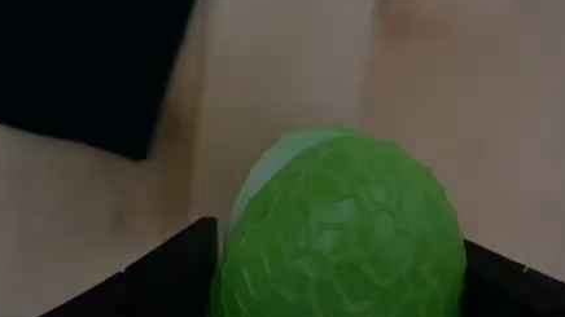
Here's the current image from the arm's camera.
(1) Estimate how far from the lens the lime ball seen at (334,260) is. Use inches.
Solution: Approximately 3 in.
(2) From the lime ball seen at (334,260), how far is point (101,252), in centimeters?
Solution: Around 8 cm, point to point.
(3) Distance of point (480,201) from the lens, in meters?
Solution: 0.16 m, roughly.
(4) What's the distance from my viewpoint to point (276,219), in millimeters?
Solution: Its depth is about 77 mm.
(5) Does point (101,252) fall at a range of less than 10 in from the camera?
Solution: yes
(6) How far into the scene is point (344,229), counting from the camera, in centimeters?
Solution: Roughly 7 cm from the viewpoint.
